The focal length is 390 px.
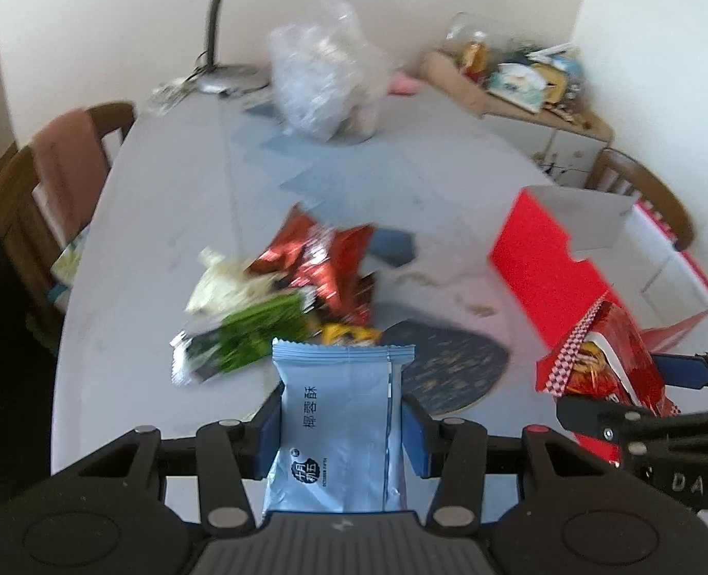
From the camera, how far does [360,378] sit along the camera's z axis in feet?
0.473

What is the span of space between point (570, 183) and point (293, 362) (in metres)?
1.296

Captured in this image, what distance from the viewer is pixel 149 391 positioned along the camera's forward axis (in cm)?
27.4

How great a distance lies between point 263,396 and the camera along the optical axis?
0.955 feet

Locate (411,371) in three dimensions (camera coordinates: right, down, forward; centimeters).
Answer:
(5.1, 7.3, 33.2)

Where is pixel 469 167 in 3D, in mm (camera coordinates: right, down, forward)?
(206, -216, 643)

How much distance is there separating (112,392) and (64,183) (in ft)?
1.841

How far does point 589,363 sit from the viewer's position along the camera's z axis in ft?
0.508

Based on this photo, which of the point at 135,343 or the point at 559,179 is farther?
the point at 559,179

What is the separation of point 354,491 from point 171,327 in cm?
26.2

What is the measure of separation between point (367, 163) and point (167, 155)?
315mm

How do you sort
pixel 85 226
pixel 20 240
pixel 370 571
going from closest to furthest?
pixel 370 571 < pixel 20 240 < pixel 85 226

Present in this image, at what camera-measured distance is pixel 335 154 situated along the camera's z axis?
0.589 m

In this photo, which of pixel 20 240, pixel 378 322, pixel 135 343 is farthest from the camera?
pixel 20 240

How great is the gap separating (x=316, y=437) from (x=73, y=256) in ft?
2.371

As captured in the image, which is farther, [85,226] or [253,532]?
[85,226]

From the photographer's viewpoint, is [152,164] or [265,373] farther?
[152,164]

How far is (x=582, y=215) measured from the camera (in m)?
0.462

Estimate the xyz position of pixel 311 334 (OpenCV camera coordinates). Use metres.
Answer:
(-0.037, 0.041, 0.331)

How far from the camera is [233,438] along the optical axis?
0.096 m

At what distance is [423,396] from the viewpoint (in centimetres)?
31.5

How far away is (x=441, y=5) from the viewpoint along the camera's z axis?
0.914 meters

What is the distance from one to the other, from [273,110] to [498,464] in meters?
0.752
